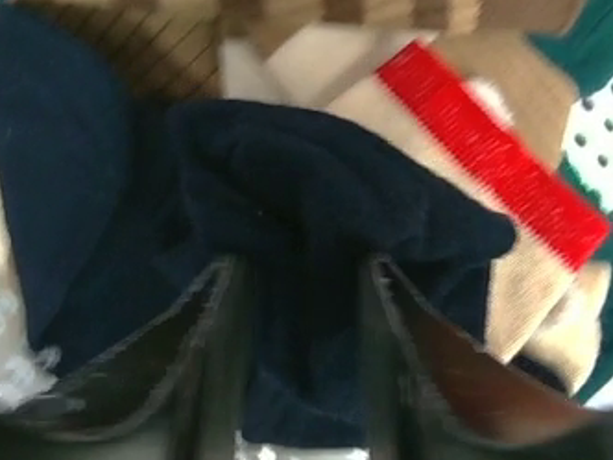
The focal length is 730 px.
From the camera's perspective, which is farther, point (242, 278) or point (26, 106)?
point (26, 106)

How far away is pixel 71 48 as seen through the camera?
0.540 feet

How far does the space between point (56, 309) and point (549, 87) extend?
14.9 cm

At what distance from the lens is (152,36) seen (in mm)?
175

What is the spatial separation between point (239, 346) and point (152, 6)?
8.5cm

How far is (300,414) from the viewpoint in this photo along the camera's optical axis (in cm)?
16.6

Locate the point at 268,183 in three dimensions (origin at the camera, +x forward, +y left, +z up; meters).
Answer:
(0.153, 0.008, 0.010)

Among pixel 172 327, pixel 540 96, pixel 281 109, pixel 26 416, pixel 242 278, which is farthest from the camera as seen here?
pixel 540 96

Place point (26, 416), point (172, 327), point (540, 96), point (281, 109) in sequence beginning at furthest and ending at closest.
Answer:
point (540, 96) > point (281, 109) > point (172, 327) > point (26, 416)

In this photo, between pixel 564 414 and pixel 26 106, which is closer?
pixel 564 414

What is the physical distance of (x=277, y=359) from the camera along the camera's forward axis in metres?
0.153

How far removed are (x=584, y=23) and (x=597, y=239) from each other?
74mm

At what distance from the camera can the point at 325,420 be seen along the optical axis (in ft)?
0.547

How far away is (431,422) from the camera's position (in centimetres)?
6.9

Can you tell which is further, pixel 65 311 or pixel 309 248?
pixel 65 311

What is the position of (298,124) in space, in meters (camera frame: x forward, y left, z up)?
(0.155, 0.002, 0.023)

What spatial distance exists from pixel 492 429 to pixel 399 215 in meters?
0.083

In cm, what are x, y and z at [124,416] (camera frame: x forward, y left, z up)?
(7.3, 1.8, -1.8)

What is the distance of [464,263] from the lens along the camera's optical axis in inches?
6.19

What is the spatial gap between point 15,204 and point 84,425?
0.113m

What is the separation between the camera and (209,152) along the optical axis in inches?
6.22

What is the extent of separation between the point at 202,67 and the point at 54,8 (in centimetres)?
3.7

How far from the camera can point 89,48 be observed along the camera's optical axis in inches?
6.53
